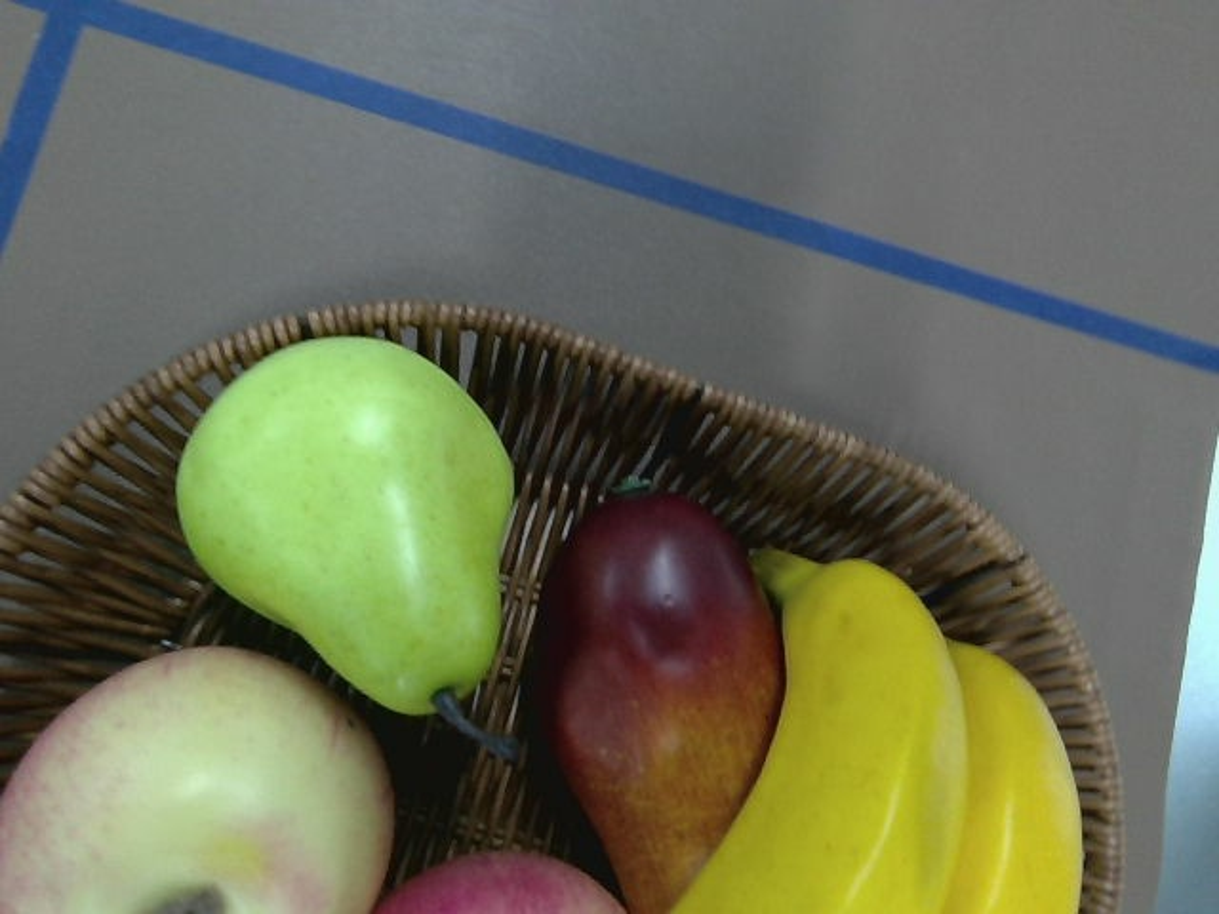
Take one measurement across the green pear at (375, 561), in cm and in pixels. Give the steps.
True span: about 6.6 cm
Edges: (311, 647), (485, 415)
Span in the image = sqrt((485 - 311)^2 + (647 - 415)^2) = 290 px
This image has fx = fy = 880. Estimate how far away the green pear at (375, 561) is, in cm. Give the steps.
Distance from the camera = focal length * true span / span in the image = 880 * 6.6 / 290 = 20.0 cm
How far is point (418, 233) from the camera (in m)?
0.27
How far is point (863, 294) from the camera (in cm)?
29.7
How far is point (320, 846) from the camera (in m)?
0.18
